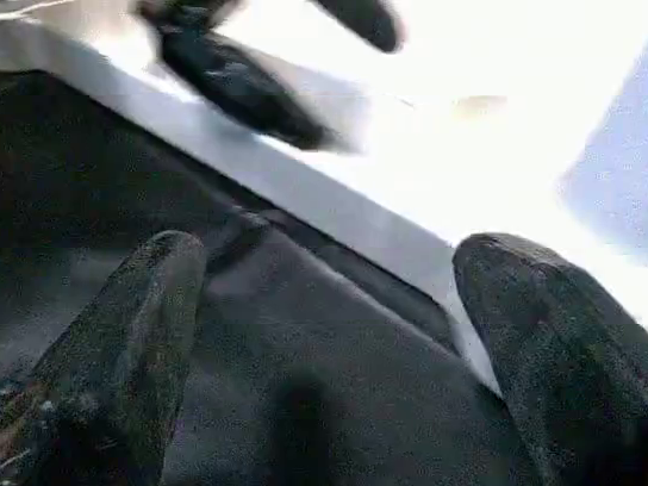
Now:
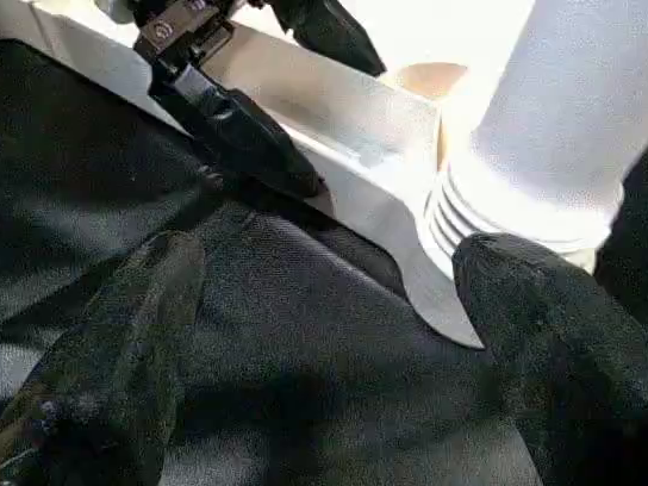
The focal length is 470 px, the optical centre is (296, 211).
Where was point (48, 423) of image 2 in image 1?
on the gripper
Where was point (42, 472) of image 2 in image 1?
on the gripper
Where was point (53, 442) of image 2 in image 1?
on the gripper
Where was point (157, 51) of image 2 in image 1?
moved
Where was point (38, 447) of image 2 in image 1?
on the gripper
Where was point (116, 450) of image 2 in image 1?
on the gripper
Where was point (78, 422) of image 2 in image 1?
on the gripper
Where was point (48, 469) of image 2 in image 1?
on the gripper
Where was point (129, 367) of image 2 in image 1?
on the gripper
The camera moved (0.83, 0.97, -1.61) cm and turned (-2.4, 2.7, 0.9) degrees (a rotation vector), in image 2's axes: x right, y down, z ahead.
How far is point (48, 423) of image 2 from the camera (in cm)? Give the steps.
In image 1: it moves with the camera, so can't triangulate
Depth by eye ≈ 5.6 cm
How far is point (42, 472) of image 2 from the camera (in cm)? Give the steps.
In image 1: it moves with the camera, so can't triangulate
Depth by eye ≈ 5.4 cm
